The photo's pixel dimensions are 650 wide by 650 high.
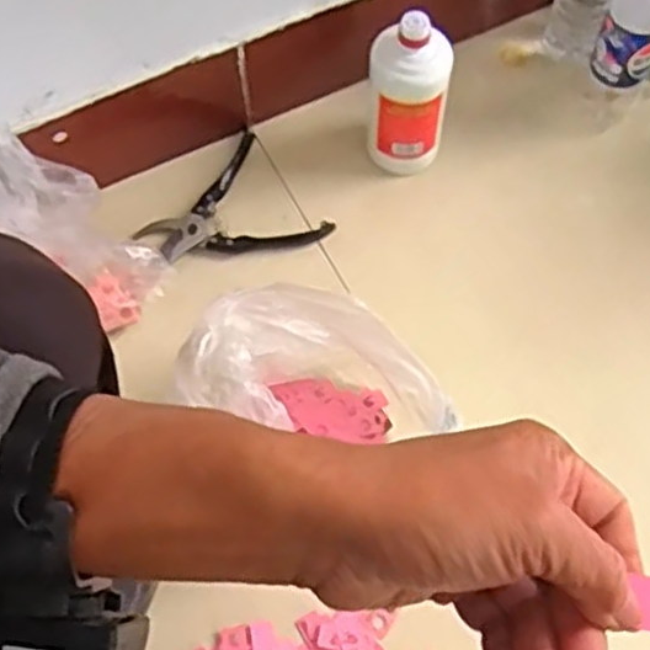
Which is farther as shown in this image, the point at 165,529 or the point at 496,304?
the point at 496,304

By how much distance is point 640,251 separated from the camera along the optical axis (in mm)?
955

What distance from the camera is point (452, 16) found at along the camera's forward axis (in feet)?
3.559

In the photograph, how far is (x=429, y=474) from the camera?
0.291 meters

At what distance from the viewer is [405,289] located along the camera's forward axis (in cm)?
93.3

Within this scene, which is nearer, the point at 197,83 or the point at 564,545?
the point at 564,545

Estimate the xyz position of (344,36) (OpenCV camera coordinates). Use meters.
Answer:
(0.022, -0.328, 1.020)

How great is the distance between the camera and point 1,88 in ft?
2.556

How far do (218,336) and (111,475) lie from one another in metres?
0.394

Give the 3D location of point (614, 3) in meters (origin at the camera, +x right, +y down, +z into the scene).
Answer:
(0.289, -0.320, 0.883)

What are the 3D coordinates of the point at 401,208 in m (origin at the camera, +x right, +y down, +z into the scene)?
(0.082, -0.123, 0.940)

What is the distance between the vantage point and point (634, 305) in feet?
3.098

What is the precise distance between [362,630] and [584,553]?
0.500 m

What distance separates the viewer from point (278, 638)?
0.749 m

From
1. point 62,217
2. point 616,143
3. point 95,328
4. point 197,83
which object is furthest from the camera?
point 616,143

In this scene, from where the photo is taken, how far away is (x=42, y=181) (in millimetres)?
753

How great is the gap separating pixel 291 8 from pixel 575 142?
348 millimetres

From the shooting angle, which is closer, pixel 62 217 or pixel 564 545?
pixel 564 545

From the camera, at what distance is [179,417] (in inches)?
12.01

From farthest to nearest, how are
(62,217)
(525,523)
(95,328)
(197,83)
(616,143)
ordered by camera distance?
1. (616,143)
2. (197,83)
3. (62,217)
4. (95,328)
5. (525,523)

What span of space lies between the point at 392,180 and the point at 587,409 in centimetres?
32.0

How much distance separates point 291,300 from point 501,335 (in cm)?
29.7

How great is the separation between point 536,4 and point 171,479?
95.1cm
